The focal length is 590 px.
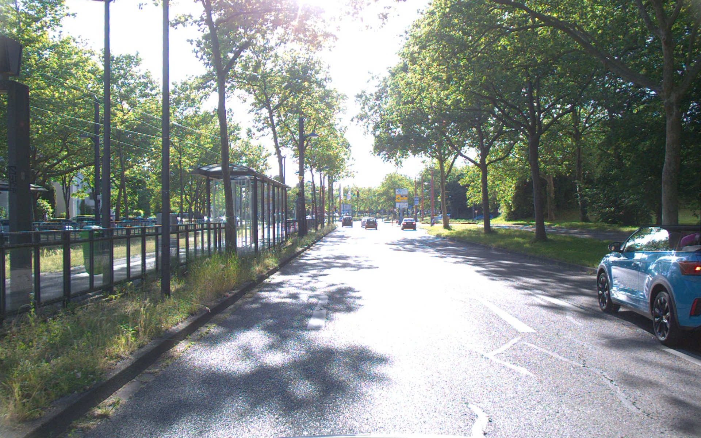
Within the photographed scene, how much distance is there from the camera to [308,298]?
433 inches

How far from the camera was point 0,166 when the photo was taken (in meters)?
6.64

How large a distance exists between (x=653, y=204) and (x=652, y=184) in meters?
8.42

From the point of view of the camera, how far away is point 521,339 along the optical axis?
7.40 metres

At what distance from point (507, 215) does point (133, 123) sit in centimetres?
4521

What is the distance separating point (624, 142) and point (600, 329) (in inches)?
1249

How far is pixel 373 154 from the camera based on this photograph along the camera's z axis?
5718cm

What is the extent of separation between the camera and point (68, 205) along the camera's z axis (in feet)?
240

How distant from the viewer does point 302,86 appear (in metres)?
30.6

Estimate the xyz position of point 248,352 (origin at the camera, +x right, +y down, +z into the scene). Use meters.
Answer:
(-1.20, 1.46, 6.57)

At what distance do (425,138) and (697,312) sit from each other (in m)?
47.1

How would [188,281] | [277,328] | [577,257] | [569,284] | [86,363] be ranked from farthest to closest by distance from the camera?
[577,257], [569,284], [188,281], [277,328], [86,363]

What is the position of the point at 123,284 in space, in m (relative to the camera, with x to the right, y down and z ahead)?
(-3.69, 1.04, 9.35)

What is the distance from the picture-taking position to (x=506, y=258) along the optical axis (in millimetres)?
21855

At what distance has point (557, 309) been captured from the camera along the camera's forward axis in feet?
33.0

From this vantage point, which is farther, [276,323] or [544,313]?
[544,313]

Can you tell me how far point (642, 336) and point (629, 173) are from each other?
29908mm

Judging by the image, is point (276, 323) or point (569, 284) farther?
point (569, 284)

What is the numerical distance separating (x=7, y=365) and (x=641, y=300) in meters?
7.80

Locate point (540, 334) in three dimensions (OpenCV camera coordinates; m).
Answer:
(2.44, 1.50, 7.84)

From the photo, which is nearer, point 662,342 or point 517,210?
point 662,342

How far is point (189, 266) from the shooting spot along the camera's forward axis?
42.6ft

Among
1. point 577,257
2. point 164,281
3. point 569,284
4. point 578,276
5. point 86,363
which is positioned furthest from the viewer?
point 577,257
